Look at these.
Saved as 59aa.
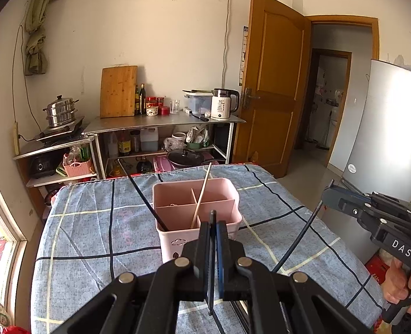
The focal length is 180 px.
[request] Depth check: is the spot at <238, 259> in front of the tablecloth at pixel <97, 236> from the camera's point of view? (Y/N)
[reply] Y
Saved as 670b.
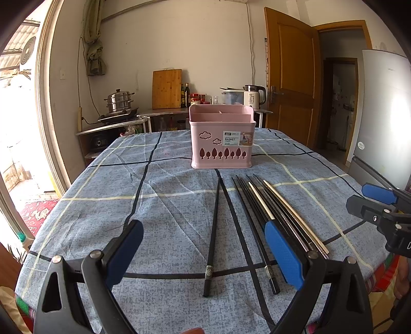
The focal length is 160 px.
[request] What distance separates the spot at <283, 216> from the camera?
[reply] 222 mm
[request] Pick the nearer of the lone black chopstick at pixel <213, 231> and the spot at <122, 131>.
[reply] the lone black chopstick at pixel <213, 231>
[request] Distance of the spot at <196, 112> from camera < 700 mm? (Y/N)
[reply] Y
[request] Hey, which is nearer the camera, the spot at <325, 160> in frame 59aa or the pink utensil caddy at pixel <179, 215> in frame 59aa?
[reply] the pink utensil caddy at pixel <179, 215> in frame 59aa
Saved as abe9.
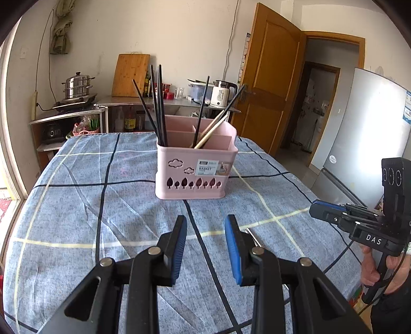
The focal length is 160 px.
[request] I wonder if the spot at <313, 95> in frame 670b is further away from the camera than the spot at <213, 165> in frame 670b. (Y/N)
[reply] Y
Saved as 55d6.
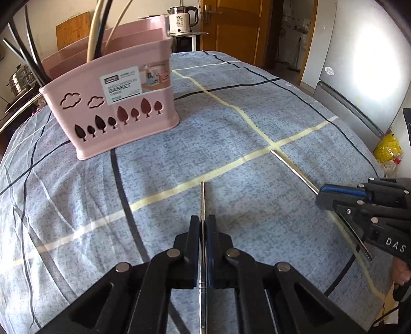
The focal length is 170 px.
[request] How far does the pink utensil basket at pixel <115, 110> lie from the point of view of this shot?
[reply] 152 mm
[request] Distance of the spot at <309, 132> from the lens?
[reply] 203 mm
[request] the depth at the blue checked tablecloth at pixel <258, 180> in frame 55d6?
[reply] 150 mm
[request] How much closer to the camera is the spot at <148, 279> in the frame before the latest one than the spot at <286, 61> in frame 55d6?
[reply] 2641 mm
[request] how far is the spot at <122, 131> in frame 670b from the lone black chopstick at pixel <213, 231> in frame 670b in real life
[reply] 1439 mm
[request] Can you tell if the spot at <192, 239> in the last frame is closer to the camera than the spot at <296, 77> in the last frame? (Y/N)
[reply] Y
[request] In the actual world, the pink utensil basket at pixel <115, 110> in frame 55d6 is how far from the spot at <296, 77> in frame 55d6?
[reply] 3453 mm
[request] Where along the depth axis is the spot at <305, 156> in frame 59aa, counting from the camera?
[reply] 2856 mm
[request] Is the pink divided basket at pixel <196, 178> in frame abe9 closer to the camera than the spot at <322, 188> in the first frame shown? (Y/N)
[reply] Y
